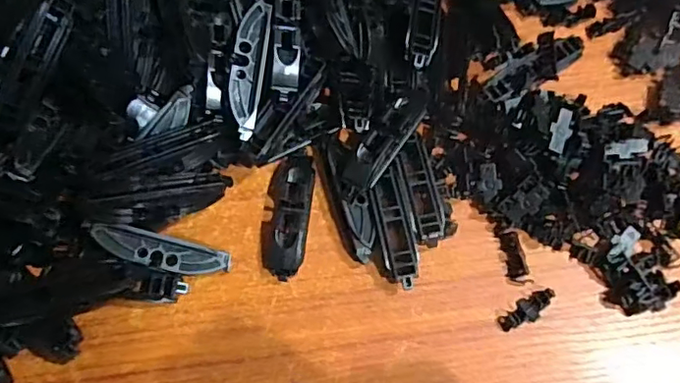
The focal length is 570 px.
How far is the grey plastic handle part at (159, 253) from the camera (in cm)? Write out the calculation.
Edge pixels: (89, 232), (230, 268)
Physical size: about 8.1 cm
Size in the image = sqrt((230 - 89)^2 + (268 - 232)^2) = 146 px
Distance = focal length * physical size / size in the image = 570 * 8.1 / 146 = 31.6 cm
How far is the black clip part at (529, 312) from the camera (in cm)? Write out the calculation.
Edge pixels: (497, 324), (555, 294)
Physical size: about 3.7 cm
Size in the image = sqrt((555 - 497)^2 + (324 - 294)^2) = 65 px
Distance = focal length * physical size / size in the image = 570 * 3.7 / 65 = 32.4 cm
